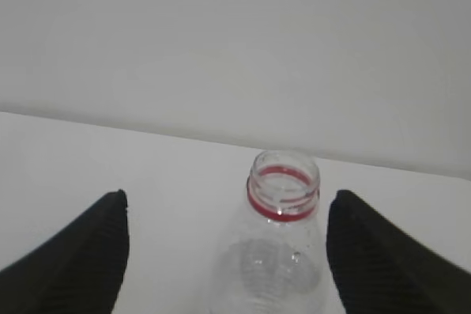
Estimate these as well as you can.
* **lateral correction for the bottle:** Right
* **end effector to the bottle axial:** 4.3 cm
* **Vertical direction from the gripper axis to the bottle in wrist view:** Down
